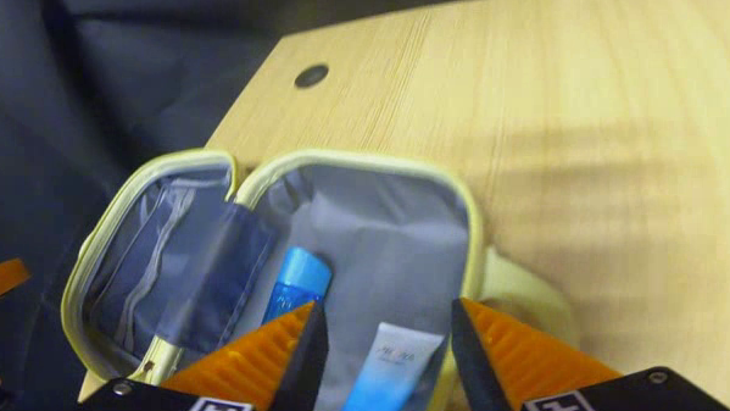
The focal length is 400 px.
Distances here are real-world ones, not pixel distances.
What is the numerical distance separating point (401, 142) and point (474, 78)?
0.109m

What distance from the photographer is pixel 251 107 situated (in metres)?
0.522

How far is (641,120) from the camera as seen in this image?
263 mm

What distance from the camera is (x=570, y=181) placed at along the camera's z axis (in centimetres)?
27.2

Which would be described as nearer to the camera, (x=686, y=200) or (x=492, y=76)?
(x=686, y=200)

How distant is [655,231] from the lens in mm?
222

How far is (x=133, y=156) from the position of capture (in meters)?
0.740

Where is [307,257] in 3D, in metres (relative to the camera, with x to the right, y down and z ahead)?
(-0.044, 0.047, 0.301)

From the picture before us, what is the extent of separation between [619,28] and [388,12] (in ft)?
0.991

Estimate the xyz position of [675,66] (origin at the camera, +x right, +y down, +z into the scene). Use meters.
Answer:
(0.301, -0.135, 0.265)

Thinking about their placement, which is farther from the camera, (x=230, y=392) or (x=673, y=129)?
(x=673, y=129)

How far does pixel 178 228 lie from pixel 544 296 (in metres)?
0.351

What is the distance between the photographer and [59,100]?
519mm

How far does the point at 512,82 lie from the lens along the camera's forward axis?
1.133 feet

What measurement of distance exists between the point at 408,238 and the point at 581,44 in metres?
0.288

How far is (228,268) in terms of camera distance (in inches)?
11.60

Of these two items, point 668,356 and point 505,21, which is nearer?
point 668,356

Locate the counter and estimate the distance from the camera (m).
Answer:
[631,115], 0.270 m

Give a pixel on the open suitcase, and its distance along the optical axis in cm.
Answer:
(449,225), 28.0 cm
